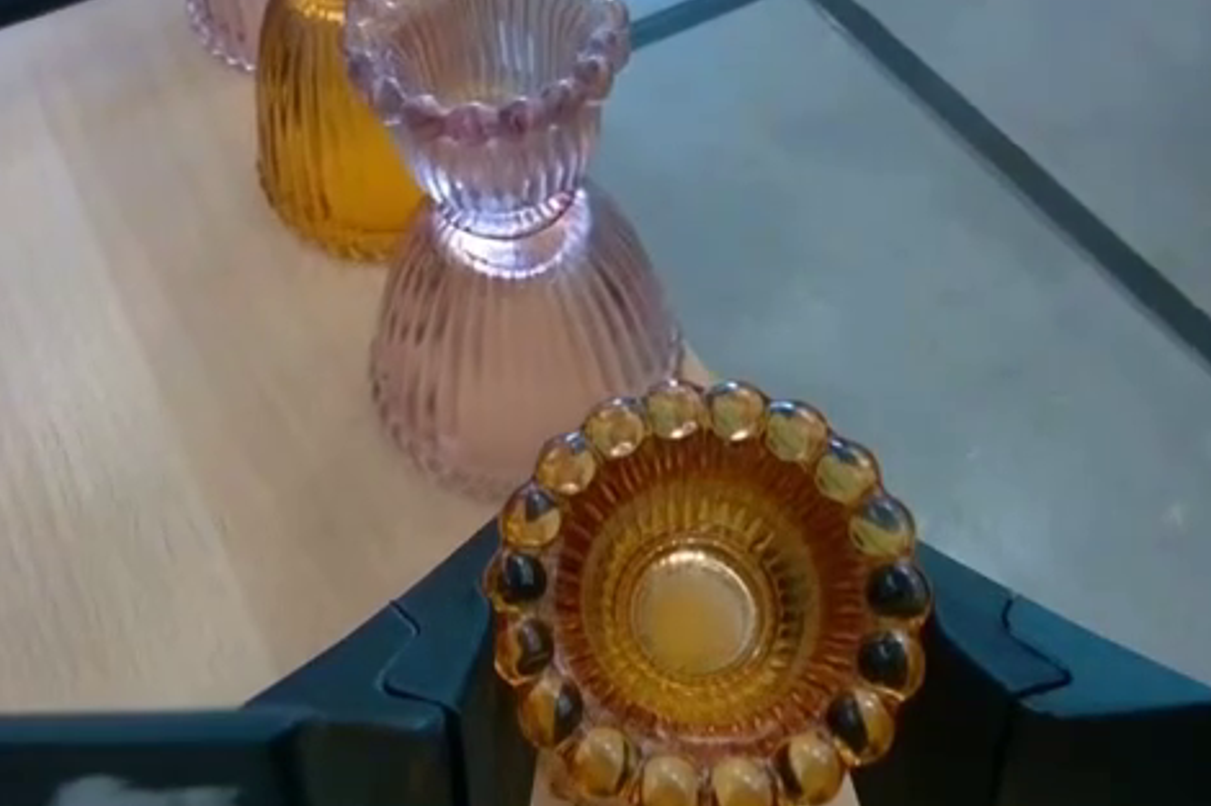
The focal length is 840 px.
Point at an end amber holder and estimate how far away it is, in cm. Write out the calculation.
Position in the image: (709, 590)
Opposite edges: (513, 686), (912, 520)
Apparent span = sqrt((912 - 513)^2 + (686 - 520)^2) = 432 px
Physical span ≈ 3.8 cm
Distance = focal length * physical span / apparent span = 840 * 3.8 / 432 = 7.4 cm
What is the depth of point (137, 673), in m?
0.156
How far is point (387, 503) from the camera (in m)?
0.173
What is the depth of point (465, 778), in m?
0.062
